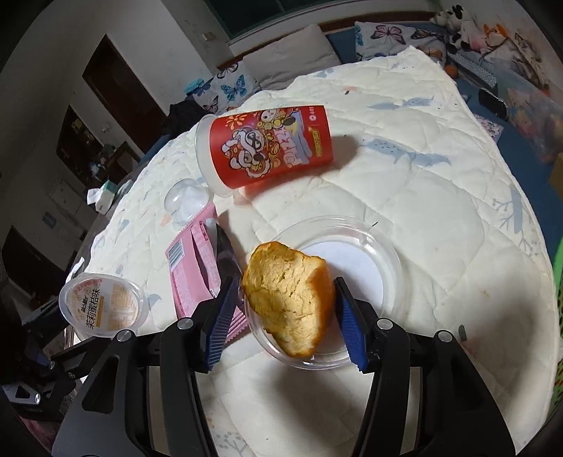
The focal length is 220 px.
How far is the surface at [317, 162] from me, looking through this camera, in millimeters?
188
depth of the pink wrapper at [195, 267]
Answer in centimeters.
15.1
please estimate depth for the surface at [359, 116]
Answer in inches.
9.1
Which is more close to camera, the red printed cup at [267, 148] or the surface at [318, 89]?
red printed cup at [267, 148]
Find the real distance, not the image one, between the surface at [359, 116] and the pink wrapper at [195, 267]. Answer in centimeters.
24.4
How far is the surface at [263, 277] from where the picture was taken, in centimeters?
11.5
